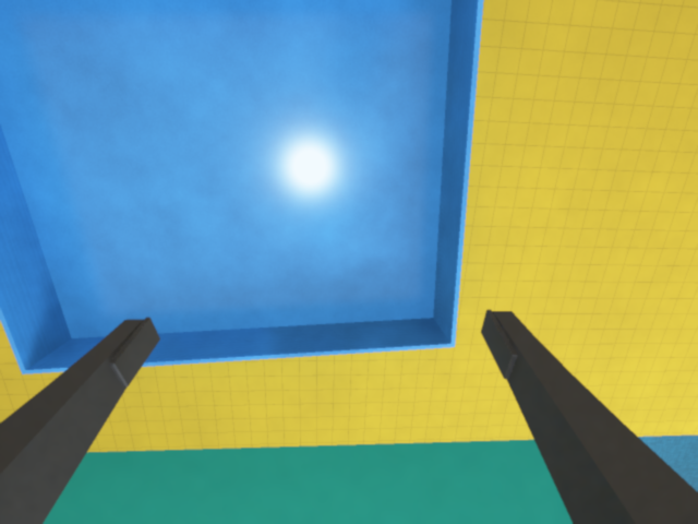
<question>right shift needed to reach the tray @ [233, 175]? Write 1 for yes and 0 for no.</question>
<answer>0</answer>
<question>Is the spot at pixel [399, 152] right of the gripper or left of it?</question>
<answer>right</answer>
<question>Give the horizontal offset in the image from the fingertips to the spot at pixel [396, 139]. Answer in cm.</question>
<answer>4.0cm right</answer>
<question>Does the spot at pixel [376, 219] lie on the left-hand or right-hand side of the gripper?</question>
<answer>right</answer>
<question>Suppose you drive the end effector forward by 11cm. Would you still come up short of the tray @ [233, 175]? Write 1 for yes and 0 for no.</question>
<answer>1</answer>
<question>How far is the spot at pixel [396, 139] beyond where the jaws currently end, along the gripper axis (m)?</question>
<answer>approximately 0.152m</answer>
